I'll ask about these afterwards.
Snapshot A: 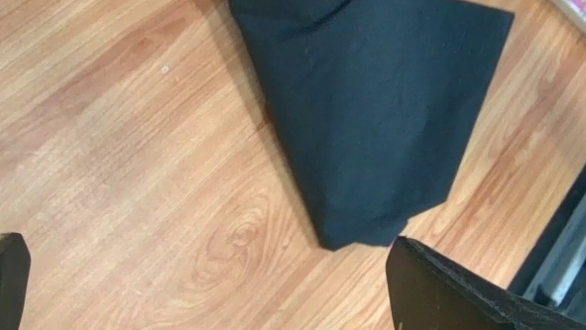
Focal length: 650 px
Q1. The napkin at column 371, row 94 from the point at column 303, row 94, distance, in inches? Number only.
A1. 1.3

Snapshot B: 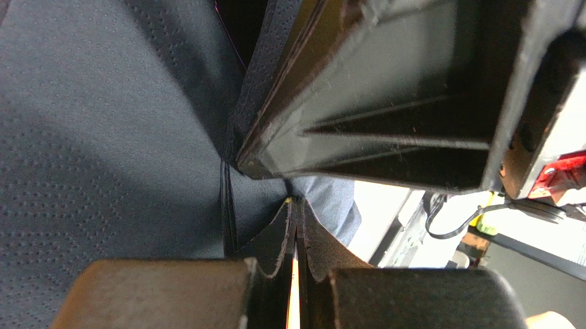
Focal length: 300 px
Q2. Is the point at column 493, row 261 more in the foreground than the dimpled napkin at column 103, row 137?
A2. No.

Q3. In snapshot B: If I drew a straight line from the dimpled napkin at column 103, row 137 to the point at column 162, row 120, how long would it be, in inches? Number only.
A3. 0.6

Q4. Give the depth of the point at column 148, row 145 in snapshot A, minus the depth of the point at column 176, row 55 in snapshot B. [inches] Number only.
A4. 7.6

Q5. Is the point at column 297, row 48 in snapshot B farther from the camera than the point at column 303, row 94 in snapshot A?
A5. No.

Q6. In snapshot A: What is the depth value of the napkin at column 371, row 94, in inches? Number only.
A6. 12.2

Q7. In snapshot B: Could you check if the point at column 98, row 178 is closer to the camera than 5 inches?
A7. Yes.

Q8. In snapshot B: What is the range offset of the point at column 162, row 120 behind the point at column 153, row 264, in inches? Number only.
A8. 2.2

